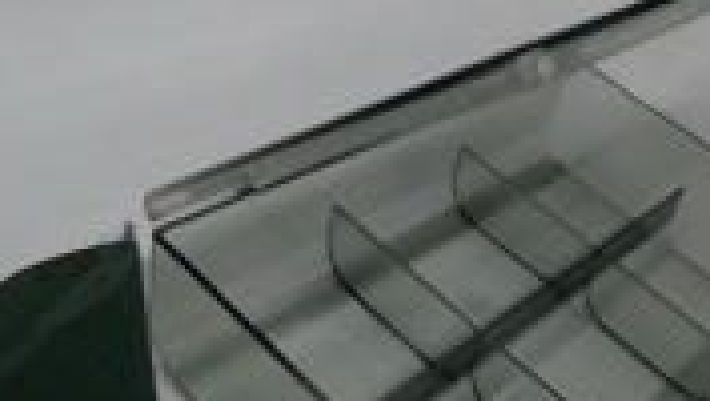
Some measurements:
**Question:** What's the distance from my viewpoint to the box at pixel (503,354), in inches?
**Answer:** 10.3

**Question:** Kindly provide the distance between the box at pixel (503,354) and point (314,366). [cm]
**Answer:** 5.7

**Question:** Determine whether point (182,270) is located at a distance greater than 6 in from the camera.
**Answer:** Yep.

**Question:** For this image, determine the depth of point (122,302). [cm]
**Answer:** 8.4

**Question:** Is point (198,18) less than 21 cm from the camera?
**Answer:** Nope.

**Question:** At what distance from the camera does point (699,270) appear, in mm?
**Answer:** 312

